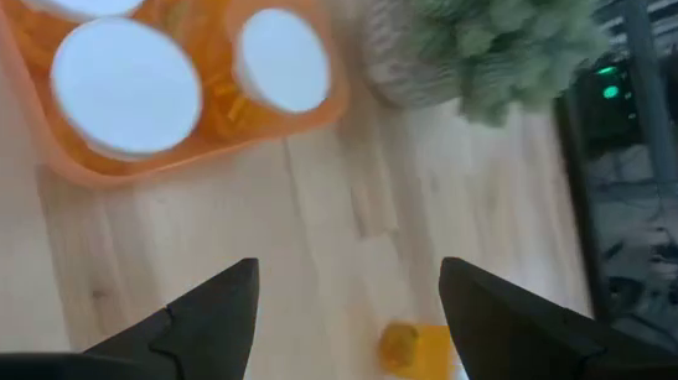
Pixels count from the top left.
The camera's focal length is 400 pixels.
Prompt: From the camera's view, which side of the lone bottle located at (418, 349), right or left, is farther from the gripper?
Response: right

Prompt: Is the part of the basket located at (200, 146) lost if only the left half of the frame is kept?
Response: no

Prompt: If you pull the basket located at (200, 146) toward the centre of the photo, on which side of it are you, right or left?
Response: right

